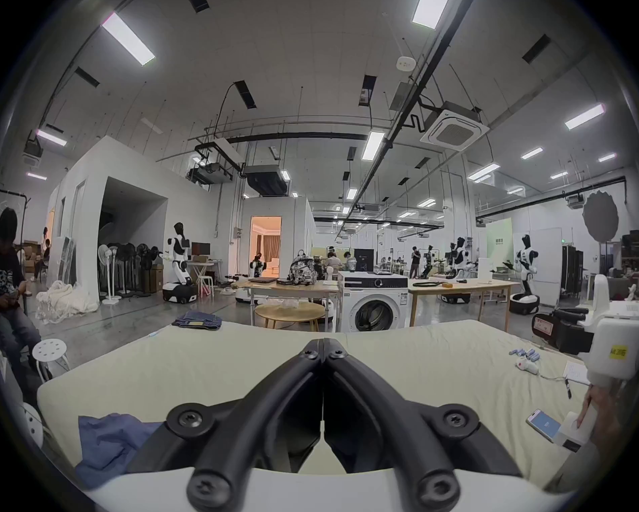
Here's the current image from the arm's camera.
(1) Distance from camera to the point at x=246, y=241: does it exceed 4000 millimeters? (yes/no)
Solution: Yes.
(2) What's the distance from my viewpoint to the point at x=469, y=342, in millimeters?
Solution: 754 millimeters.
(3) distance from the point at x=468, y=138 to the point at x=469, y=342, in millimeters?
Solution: 3694 millimeters.
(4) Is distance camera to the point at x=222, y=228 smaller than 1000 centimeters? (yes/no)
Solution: Yes.
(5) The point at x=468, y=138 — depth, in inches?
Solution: 95 inches.
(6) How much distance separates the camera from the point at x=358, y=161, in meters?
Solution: 7.72 meters.
